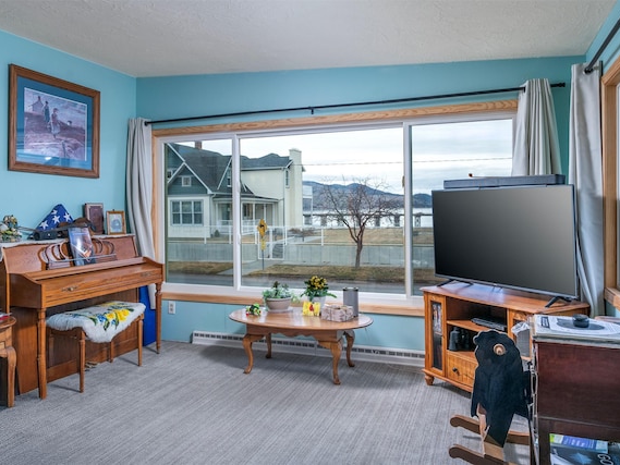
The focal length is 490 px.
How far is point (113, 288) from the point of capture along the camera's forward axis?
3.79m

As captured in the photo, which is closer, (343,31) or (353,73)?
(343,31)

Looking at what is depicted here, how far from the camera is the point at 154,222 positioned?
189 inches

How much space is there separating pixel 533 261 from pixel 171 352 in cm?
307

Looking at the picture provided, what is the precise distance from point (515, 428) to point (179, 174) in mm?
3617

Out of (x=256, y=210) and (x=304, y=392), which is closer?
(x=304, y=392)

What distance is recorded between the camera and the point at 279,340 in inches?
170

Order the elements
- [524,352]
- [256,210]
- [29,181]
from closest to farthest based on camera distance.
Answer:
[524,352], [29,181], [256,210]

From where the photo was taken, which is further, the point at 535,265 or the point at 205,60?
the point at 205,60

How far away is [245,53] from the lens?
3826mm

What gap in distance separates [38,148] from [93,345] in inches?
64.4

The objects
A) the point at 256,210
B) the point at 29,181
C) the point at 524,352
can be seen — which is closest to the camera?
the point at 524,352

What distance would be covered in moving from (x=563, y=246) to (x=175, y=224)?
136 inches

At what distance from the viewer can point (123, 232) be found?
179 inches

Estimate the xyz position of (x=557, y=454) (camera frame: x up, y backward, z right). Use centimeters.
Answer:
(-94, -205, 104)

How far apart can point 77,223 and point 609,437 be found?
149 inches

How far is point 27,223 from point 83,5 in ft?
5.49

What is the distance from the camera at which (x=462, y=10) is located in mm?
2860

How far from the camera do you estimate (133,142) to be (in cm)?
459

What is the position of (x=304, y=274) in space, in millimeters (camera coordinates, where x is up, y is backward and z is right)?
(-388, -4453, -50)

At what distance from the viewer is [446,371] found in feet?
11.0

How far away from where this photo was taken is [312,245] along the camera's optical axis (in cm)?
439

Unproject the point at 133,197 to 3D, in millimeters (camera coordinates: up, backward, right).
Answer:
(327, -4576, -1655)
